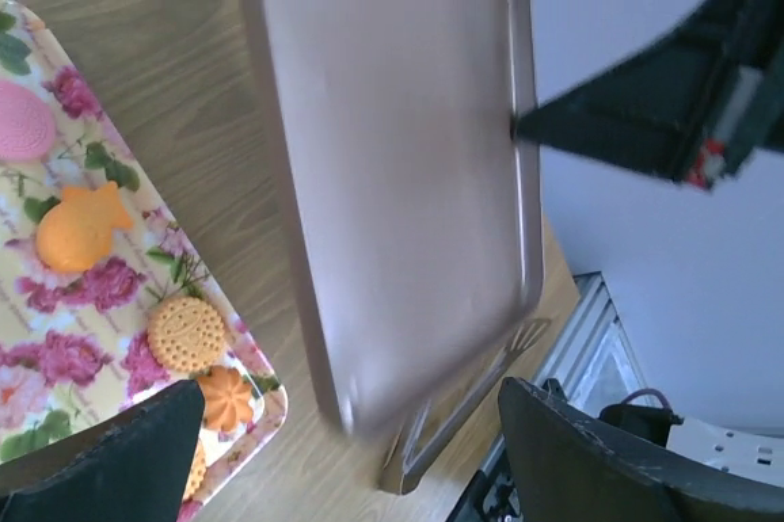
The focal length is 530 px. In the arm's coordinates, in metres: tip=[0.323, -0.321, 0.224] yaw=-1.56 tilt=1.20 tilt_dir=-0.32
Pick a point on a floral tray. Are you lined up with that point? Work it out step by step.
Floral tray: pixel (31, 353)
Where the gripper would land, going straight down: (123, 415)
Gap right in the picture ≈ -0.051 m
Gap up in the picture ≈ 0.031 m
Picture right, in the arm's axes = (cos(yaw), sin(yaw)) = (cos(-1.56), sin(-1.56)) = (0.011, -1.000)
Picture up, in the arm's axes = (-sin(yaw), cos(yaw)) = (1.000, 0.011)
Move = gap right × picture right + gap up × picture up = -0.051 × (0.011, -1.000) + 0.031 × (1.000, 0.011) = (0.030, 0.051) m
New position = tip + move = (0.323, -0.321) + (0.030, 0.051) = (0.353, -0.270) m
Length of the move = √(0.030² + 0.051²) = 0.059 m
Lined up (within 0.02 m)? 0.059 ≥ 0.02, so no
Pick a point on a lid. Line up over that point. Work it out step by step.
Lid: pixel (408, 190)
Where the gripper would land, going straight down: (123, 415)
Gap right in the picture ≈ 0.058 m
Gap up in the picture ≈ 0.090 m
Picture right, in the arm's axes = (cos(yaw), sin(yaw)) = (cos(-1.56), sin(-1.56)) = (0.011, -1.000)
Picture up, in the arm's axes = (-sin(yaw), cos(yaw)) = (1.000, 0.011)
Move = gap right × picture right + gap up × picture up = 0.058 × (0.011, -1.000) + 0.090 × (1.000, 0.011) = (0.091, -0.057) m
New position = tip + move = (0.323, -0.321) + (0.091, -0.057) = (0.414, -0.378) m
Length of the move = √(0.091² + (-0.057)²) = 0.107 m
Already lined up (within 0.02 m)? 0.107 ≥ 0.02, so no
